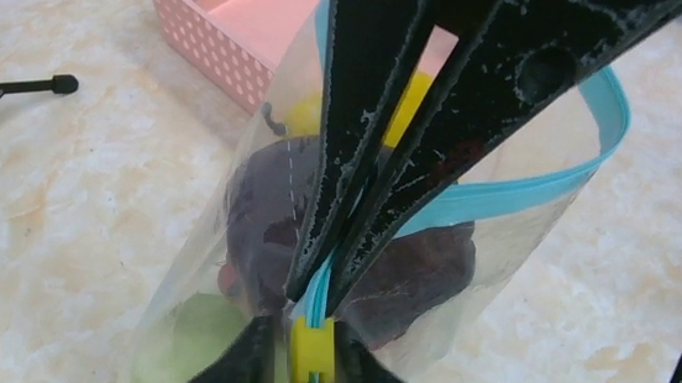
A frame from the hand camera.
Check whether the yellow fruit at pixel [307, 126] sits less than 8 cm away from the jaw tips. yes
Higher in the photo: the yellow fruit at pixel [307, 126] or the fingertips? the yellow fruit at pixel [307, 126]
